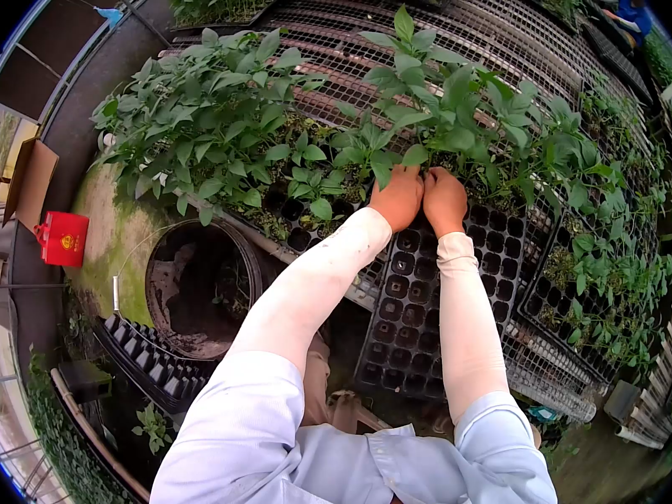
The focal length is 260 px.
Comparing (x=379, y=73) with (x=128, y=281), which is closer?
(x=379, y=73)

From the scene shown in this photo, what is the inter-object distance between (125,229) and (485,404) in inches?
57.29

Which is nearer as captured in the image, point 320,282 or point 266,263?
point 320,282

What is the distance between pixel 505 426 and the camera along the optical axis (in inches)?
6.87

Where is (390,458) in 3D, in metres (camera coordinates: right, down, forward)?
(0.054, 0.207, 0.194)

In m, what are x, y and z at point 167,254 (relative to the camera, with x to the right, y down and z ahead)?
(-0.422, 0.005, 0.550)

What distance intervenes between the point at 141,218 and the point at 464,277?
1.26 m

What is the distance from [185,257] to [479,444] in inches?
28.79

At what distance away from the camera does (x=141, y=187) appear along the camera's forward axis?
0.73 m

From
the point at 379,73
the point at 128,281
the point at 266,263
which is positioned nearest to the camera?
the point at 379,73

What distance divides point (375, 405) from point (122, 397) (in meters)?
1.47

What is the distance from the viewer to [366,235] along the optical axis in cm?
33.4

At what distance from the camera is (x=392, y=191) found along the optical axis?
39.1 centimetres

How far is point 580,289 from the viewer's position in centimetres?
28.4

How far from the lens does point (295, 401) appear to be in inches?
7.80

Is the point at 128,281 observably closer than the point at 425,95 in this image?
No

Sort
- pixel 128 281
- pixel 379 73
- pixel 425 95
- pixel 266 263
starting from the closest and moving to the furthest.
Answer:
pixel 425 95, pixel 379 73, pixel 266 263, pixel 128 281

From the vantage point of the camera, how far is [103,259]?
100.0 cm

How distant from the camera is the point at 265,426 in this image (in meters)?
0.16

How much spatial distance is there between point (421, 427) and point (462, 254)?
73.5cm

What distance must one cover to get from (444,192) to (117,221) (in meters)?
1.48

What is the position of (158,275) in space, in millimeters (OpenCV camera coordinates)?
(-452, 57, 542)

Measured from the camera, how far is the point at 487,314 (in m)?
0.31
